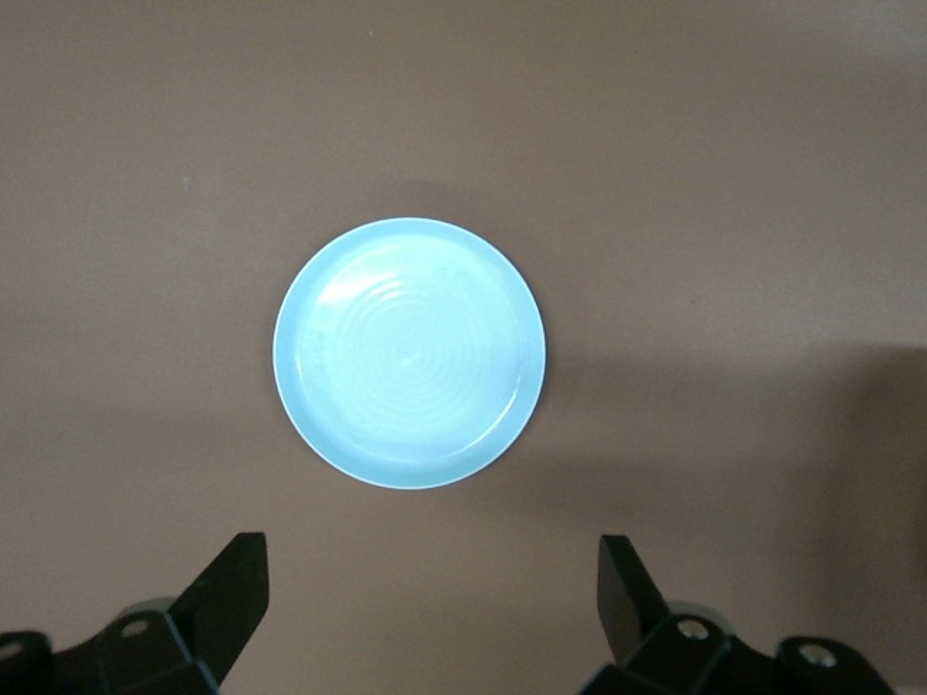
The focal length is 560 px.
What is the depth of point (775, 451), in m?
0.41
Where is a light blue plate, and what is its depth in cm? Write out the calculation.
Position in the image: (410, 332)
Edges: (274, 354), (543, 354)
Size in pixels = 543 - 274 = 269 px
Real size ≈ 18.5 cm
Distance from the camera = focal length × real size / size in pixels = 560 × 18.5 / 269 = 38.5 cm
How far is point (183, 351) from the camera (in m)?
0.40
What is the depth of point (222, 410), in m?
0.40
